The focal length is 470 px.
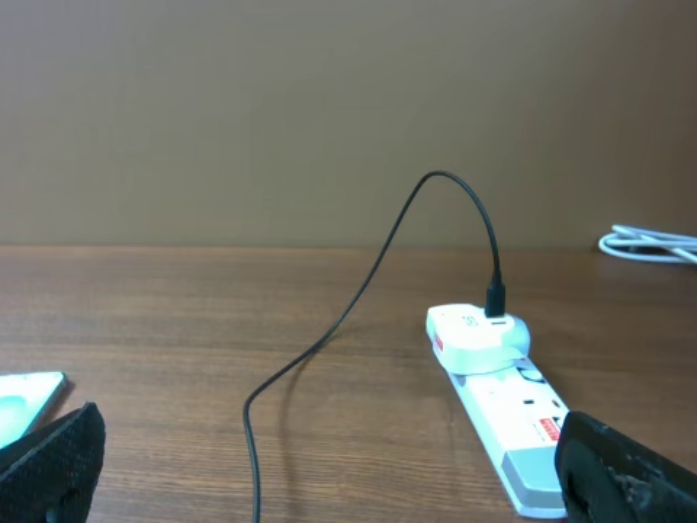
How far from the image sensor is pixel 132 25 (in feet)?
1.77

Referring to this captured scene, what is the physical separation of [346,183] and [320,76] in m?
0.14

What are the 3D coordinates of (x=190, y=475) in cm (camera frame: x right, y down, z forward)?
(-10.5, 14.3, 30.9)

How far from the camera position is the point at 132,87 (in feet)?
1.87

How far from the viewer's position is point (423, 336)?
45.7 centimetres

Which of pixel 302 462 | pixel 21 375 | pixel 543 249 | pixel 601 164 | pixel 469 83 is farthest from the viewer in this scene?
pixel 543 249

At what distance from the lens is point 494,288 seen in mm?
380

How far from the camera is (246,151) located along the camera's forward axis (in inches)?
23.73

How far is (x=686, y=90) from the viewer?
0.56 meters

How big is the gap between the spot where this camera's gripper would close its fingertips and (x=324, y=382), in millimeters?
309

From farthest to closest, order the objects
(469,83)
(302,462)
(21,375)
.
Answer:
1. (469,83)
2. (21,375)
3. (302,462)

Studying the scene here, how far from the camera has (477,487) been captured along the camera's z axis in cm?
30.4

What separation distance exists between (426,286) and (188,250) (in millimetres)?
329

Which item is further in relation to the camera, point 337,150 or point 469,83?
point 337,150

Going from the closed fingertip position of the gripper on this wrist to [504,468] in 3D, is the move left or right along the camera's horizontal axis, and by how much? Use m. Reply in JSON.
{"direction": "right", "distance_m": 0.103}

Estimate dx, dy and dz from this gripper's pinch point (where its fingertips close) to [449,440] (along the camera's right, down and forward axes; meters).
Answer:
(0.076, 0.094, 0.244)

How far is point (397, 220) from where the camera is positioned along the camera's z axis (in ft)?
1.99

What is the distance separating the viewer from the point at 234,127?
59.0 centimetres

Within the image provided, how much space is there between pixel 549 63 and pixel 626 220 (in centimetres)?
23.4

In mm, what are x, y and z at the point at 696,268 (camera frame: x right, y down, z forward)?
(429, 8, 593)

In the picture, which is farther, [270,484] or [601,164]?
[601,164]

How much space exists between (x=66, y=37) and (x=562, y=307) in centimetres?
64.9

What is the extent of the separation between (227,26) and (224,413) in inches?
16.93

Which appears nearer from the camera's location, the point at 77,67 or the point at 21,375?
the point at 21,375

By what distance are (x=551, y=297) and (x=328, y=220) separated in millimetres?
291

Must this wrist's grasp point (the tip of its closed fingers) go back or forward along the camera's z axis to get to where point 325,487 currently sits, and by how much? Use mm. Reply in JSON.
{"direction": "forward", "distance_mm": 208}

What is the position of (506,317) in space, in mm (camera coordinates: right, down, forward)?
(126, 45, 382)
